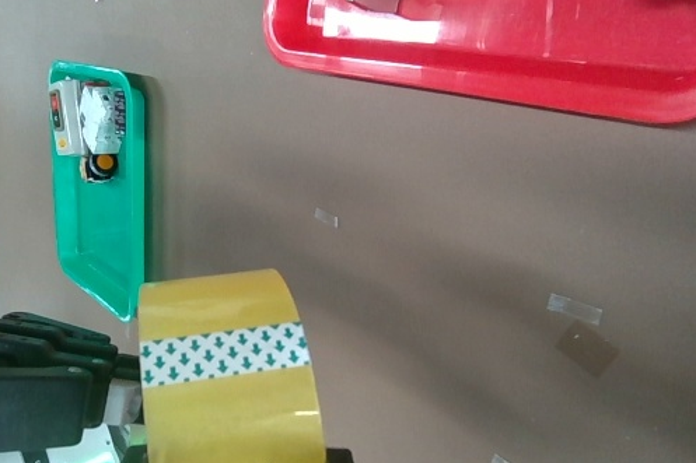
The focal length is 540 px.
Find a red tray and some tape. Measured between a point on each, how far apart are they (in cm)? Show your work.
Red tray: at (530, 25), depth ~ 31.2 cm
Tape: at (237, 445), depth ~ 17.0 cm
Difference in the image plane ~ 25.5 cm
Depth difference = 31.2 - 17.0 = 14.2 cm
Straight-line distance = sqrt(difference in the image plane**2 + depth difference**2) = sqrt(25.5**2 + 14.2**2) = 29.2 cm
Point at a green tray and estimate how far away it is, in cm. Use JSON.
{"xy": [100, 216], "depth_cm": 82.2}
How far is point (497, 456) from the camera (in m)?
0.386
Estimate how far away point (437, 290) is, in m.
0.399
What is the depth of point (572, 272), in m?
0.324
